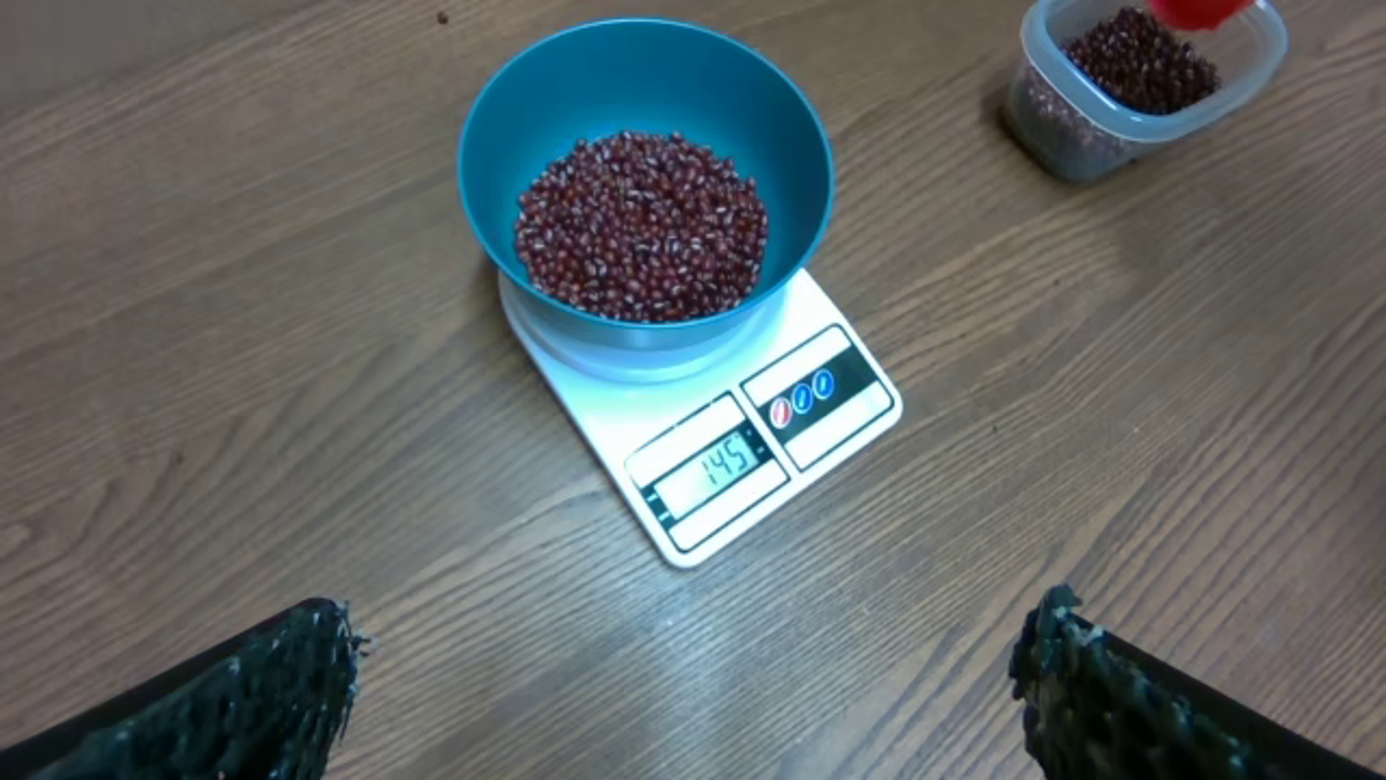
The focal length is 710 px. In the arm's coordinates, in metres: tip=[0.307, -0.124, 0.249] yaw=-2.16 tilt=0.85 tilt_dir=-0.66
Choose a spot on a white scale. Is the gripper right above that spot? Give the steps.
White scale: at (724, 421)
Going straight down, the gripper lands at: (642, 672)
Offset right in the picture: about 0.036 m
Offset up in the picture: about 0.118 m
Picture right, in the arm's axes = (cos(yaw), sin(yaw)) = (cos(-2.16), sin(-2.16)) = (-0.556, -0.831)
Picture up, in the arm's axes = (-sin(yaw), cos(yaw)) = (0.831, -0.556)
Move = offset right * picture right + offset up * picture up = 0.036 * (-0.556, -0.831) + 0.118 * (0.831, -0.556) = (0.078, -0.096) m
Target = tip + move = (0.307, -0.124) + (0.078, -0.096) = (0.385, -0.220) m
Length of the move = sqrt(0.078^2 + (-0.096)^2) = 0.124 m
Lined up (within 0.02 m)? 0.124 >= 0.02, so no
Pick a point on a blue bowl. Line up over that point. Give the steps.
Blue bowl: at (622, 74)
Going straight down, the gripper lands at: (642, 672)
Offset right in the picture: about -0.024 m
Offset up in the picture: about 0.280 m
Picture right, in the arm's axes = (cos(yaw), sin(yaw)) = (cos(-2.16), sin(-2.16)) = (-0.556, -0.831)
Picture up, in the arm's axes = (-sin(yaw), cos(yaw)) = (0.831, -0.556)
Move = offset right * picture right + offset up * picture up = -0.024 * (-0.556, -0.831) + 0.280 * (0.831, -0.556) = (0.246, -0.136) m
Target = tip + move = (0.307, -0.124) + (0.246, -0.136) = (0.553, -0.260) m
Length of the move = sqrt(0.246^2 + (-0.136)^2) = 0.281 m
Lined up before moving (within 0.02 m)? 0.281 >= 0.02, so no
